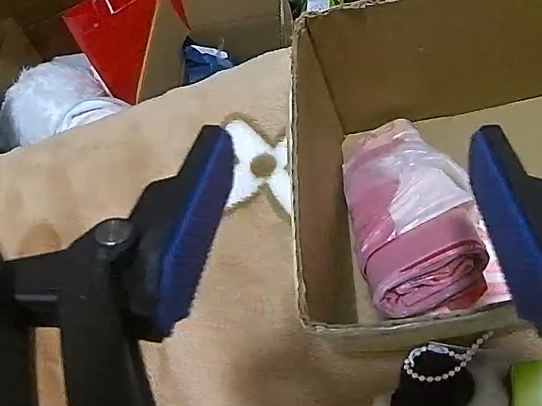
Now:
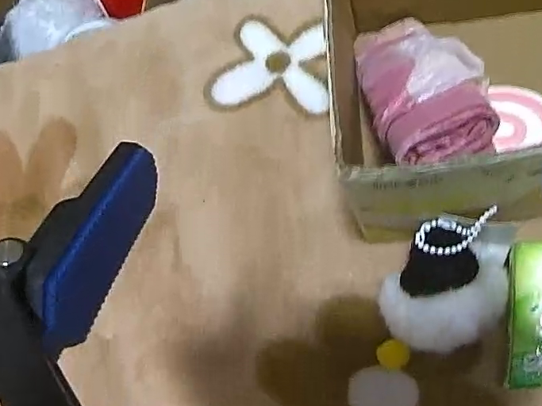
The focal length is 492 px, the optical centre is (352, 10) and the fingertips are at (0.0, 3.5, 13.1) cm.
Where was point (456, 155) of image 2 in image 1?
[439, 296]
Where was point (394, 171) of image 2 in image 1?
[363, 327]
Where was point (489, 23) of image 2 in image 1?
[488, 113]
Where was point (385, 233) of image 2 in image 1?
[374, 353]
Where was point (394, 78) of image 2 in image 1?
[377, 200]
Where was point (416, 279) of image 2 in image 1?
[406, 404]
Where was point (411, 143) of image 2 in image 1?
[389, 285]
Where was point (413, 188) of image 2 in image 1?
[390, 336]
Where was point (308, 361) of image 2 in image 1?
out of view
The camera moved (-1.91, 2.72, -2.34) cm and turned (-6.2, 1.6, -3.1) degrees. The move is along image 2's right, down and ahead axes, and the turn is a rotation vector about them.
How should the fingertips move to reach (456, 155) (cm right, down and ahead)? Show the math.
In image 1: (439, 296)
Lens distortion: too large to triangulate
Estimated depth ≈ 18.5 cm
Right of the camera ≈ 4.1 cm
Down from the camera ≈ 5.7 cm
Offset = (right, down, depth) − fingertips = (4.1, 5.7, 18.5) − (0.0, 3.5, 13.1) = (4.1, 2.2, 5.4) cm
Would closing now pinch that exact spot? no
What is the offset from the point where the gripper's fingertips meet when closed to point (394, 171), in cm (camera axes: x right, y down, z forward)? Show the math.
In image 1: (363, 327)
Lens distortion: too large to triangulate
Estimated depth ≈ 15.7 cm
Right of the camera ≈ 1.4 cm
Down from the camera ≈ 5.4 cm
Offset = (right, down, depth) − fingertips = (1.4, 5.4, 15.7) − (0.0, 3.5, 13.1) = (1.4, 1.9, 2.6) cm
Would closing now pinch that exact spot? no
